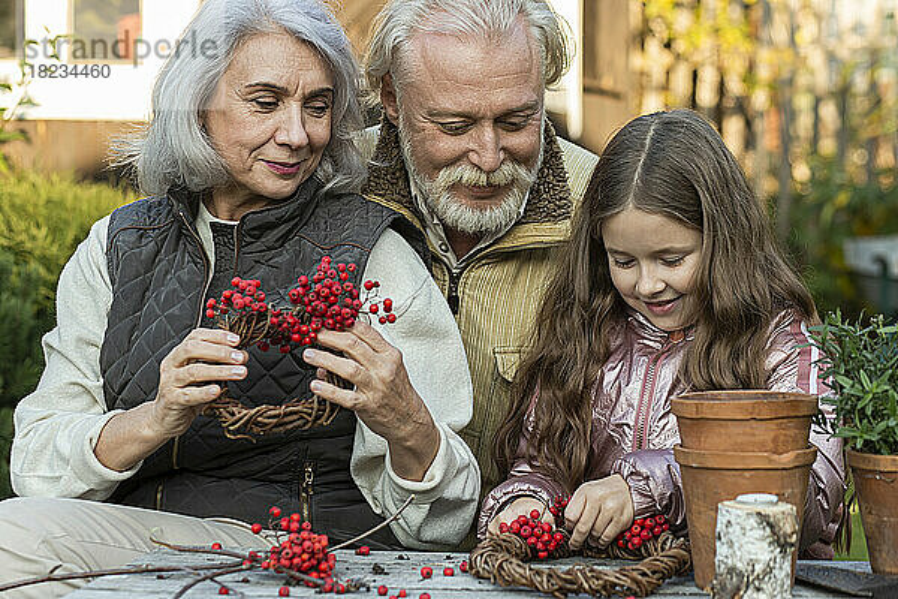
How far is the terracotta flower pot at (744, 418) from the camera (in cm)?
201.6
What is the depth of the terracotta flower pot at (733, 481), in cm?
203.7
